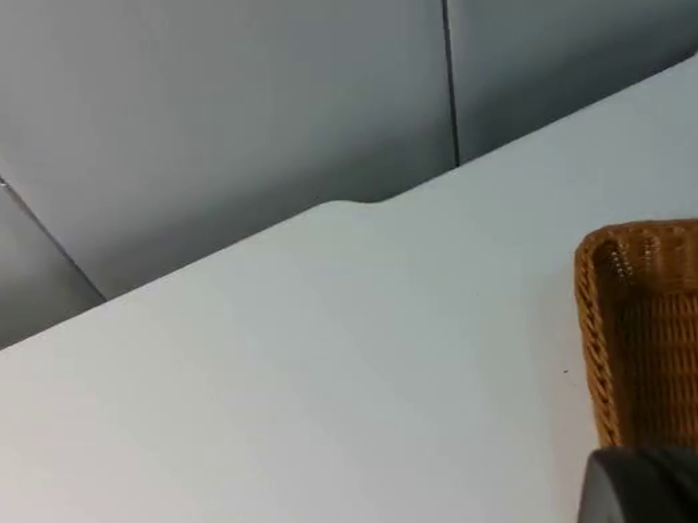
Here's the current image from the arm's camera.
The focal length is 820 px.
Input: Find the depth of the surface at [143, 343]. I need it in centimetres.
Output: about 75.5 cm
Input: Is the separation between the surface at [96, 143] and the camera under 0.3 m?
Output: no
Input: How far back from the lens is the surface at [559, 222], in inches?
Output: about 29.3 in
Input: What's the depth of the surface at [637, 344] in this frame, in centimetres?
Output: about 65.3 cm
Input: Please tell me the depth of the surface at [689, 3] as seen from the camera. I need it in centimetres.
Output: about 84.6 cm
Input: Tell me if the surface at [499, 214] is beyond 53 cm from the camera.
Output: yes
